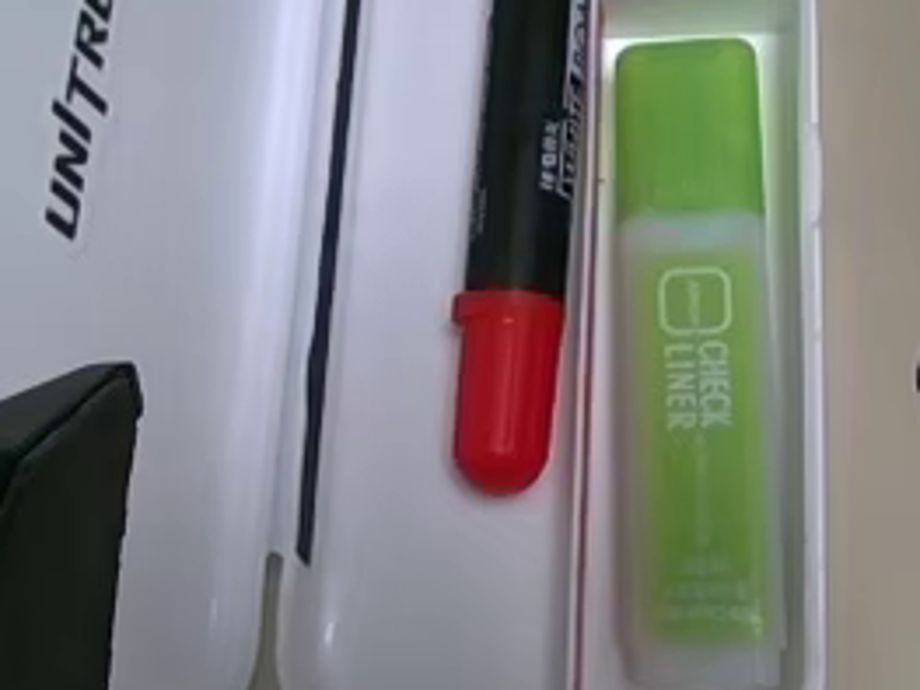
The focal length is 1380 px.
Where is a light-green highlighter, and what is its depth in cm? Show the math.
Position in the image: (701, 506)
Endpoints: (683, 44), (707, 688)
Size in the image = √((707 - 683)² + (688 - 44)²) = 644 px
True size ≈ 11.2 cm
Depth = focal length × true size / size in the image = 1380 × 11.2 / 644 = 24.0 cm
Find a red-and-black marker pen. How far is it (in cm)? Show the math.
Position in the image: (508, 313)
Endpoints: (477, 157), (578, 167)
Size in the image = √((578 - 477)² + (167 - 157)²) = 101 px
True size ≈ 1.8 cm
Depth = focal length × true size / size in the image = 1380 × 1.8 / 101 = 24.6 cm
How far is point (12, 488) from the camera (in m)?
0.10
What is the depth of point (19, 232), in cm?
20.4
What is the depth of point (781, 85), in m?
0.25
